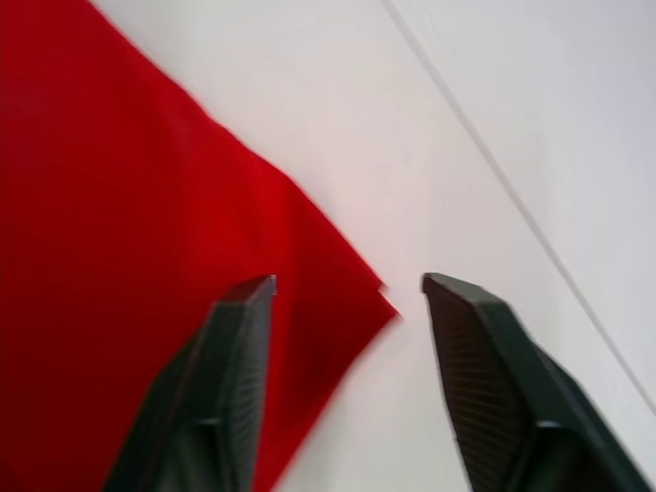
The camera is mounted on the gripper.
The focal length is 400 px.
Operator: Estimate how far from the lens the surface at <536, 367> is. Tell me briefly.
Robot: 0.062 metres or so.
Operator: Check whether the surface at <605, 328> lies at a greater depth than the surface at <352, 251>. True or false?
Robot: true
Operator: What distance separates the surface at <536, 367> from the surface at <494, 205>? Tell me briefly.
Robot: Best guess: 0.143 metres.
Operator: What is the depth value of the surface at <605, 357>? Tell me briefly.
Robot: Depth: 0.195 metres.
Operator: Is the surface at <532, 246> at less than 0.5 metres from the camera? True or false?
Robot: true
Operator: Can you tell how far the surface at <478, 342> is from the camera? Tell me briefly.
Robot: 0.070 metres or so.
